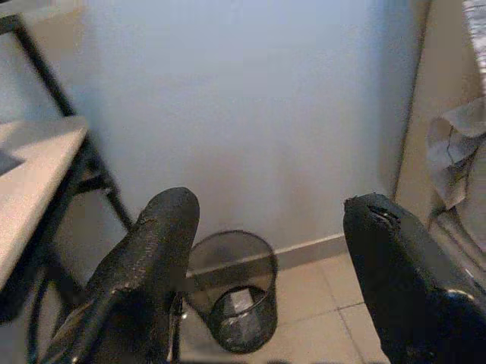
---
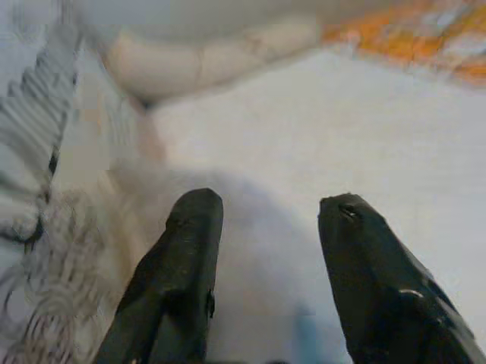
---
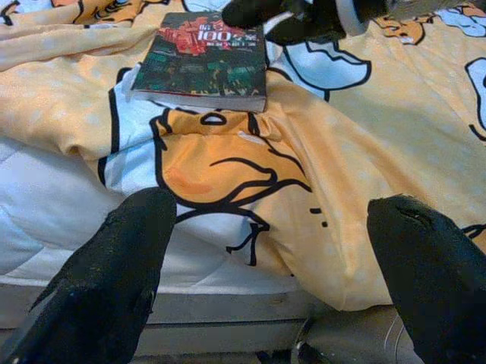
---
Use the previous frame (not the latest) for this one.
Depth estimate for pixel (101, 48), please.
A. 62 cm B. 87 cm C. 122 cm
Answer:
B.
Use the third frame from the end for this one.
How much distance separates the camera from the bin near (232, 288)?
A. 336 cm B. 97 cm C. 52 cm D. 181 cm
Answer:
B.
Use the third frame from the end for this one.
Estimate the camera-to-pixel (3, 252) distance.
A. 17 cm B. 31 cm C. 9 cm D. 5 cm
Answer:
B.
